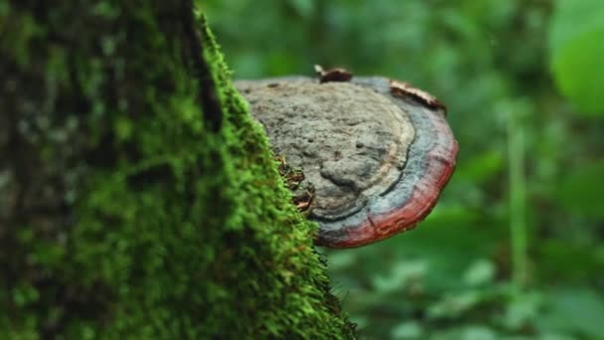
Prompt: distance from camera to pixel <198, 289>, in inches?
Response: 24 in

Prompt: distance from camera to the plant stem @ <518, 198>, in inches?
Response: 65 in

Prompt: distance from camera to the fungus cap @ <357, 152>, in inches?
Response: 30 in

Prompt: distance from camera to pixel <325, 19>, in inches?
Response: 75 in

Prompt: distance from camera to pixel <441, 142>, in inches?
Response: 32 in

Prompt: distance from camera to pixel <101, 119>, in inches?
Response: 23 in

